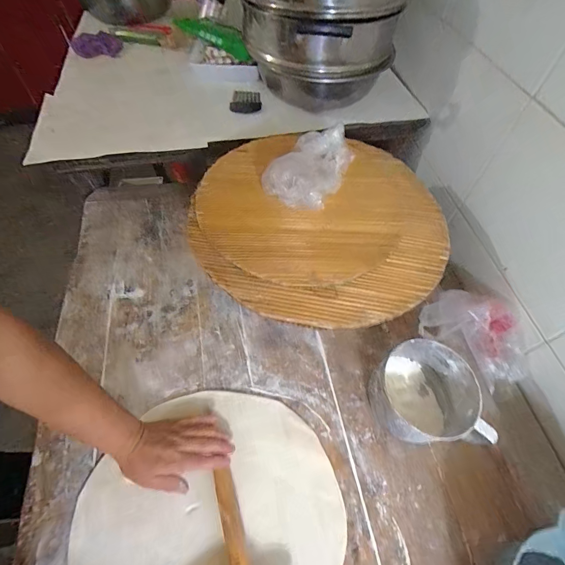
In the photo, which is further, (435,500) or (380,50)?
(380,50)

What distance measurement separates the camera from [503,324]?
1.993 ft

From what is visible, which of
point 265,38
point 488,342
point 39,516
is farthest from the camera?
point 265,38

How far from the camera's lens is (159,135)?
0.741 meters

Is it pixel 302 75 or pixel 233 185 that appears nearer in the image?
pixel 233 185

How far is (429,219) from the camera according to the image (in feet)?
1.890

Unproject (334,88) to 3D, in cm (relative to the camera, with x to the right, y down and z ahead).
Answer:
(11.5, -43.4, 71.9)

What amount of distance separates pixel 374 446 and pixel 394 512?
0.286 feet

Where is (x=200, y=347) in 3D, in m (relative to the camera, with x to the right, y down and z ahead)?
(-0.150, 0.118, 0.587)

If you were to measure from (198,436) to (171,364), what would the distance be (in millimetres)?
149

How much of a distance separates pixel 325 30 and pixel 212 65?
37.8 centimetres

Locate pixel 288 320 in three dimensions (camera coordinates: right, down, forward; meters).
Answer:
(0.009, 0.055, 0.458)

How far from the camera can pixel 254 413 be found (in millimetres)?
524

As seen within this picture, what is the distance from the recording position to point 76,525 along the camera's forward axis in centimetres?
44.7

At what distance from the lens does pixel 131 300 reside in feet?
2.070

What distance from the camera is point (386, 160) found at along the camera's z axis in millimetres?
653

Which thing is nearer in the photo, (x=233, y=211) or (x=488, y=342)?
(x=233, y=211)

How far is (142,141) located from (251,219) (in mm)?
409

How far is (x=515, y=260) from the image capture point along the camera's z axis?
0.621 meters

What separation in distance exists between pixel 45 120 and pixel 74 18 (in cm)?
70.3

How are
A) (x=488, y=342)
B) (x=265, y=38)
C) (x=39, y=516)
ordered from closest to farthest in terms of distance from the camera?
(x=39, y=516)
(x=488, y=342)
(x=265, y=38)

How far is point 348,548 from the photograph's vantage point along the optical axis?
440 millimetres

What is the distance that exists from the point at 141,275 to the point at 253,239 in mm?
304
